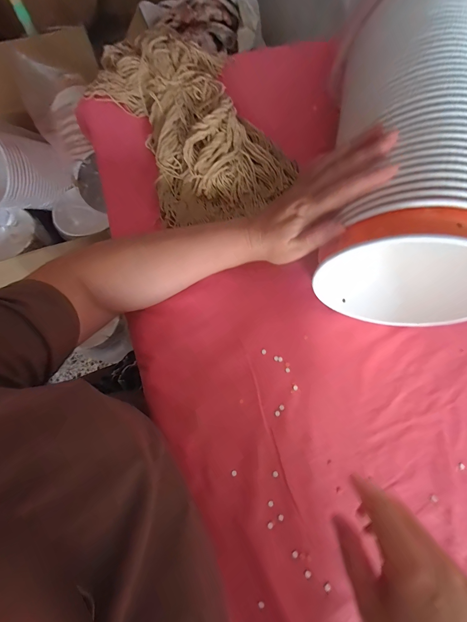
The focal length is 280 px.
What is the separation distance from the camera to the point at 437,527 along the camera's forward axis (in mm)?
284

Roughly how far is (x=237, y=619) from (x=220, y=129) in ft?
1.724

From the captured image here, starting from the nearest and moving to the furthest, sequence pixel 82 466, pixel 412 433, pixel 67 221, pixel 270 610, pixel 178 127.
pixel 82 466
pixel 270 610
pixel 412 433
pixel 178 127
pixel 67 221

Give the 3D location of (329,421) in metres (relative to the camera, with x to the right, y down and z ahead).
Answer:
(0.107, 0.124, 0.316)

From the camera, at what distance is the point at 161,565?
20.5 cm

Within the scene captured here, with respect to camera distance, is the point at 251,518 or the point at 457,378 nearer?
the point at 251,518

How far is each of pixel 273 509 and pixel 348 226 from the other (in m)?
0.285

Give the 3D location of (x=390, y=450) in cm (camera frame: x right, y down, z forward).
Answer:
(16.9, 15.2, 30.7)

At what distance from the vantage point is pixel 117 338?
665 mm

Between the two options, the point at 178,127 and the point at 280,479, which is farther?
the point at 178,127

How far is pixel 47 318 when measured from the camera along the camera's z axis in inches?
9.77

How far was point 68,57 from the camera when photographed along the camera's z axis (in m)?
0.947

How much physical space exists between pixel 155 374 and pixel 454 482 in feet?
1.114

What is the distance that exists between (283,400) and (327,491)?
0.099 metres

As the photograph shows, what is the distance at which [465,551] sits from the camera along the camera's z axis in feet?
0.912

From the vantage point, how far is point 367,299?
1.138 ft

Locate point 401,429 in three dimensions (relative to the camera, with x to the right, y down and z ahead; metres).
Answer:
(0.186, 0.132, 0.315)

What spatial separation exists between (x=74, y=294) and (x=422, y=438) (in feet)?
1.305

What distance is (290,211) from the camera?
0.285m

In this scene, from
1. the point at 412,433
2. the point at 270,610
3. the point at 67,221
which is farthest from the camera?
the point at 67,221

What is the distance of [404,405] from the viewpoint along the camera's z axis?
12.70 inches

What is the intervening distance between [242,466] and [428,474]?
0.647 feet

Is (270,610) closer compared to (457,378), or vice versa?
(270,610)
